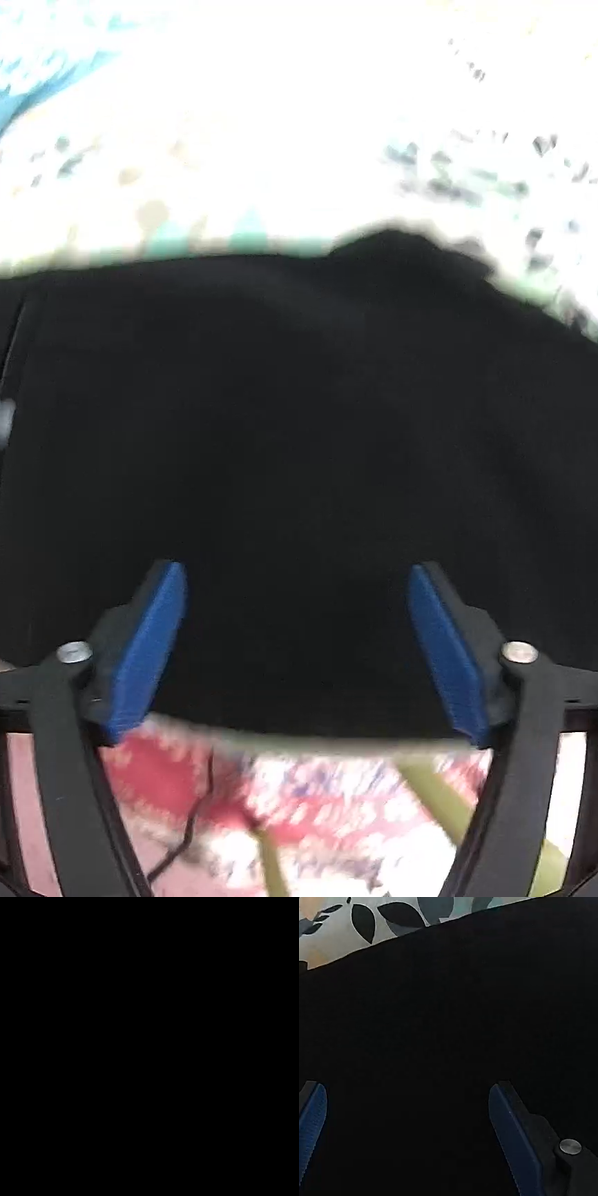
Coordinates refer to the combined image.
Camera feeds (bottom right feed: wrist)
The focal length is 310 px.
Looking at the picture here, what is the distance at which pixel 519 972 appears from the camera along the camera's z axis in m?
0.135

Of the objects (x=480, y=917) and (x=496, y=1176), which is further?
(x=480, y=917)

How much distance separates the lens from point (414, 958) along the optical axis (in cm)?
14.9

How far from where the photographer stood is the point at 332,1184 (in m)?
0.140

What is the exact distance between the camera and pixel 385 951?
0.155m

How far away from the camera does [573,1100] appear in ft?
0.396

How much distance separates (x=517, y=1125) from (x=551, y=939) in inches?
3.51

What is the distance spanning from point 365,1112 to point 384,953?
83mm

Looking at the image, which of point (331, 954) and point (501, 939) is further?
point (331, 954)

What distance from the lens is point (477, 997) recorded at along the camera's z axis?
5.43 inches

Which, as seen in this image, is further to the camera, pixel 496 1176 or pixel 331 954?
pixel 331 954

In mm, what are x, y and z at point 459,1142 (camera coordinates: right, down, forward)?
(5, 42, 129)

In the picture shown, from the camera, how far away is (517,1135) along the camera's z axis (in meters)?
0.091

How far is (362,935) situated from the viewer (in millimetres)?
181

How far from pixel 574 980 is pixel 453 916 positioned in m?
0.081

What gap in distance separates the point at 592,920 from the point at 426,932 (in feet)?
0.283

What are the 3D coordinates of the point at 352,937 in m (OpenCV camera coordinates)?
(-0.062, -0.070, 0.183)
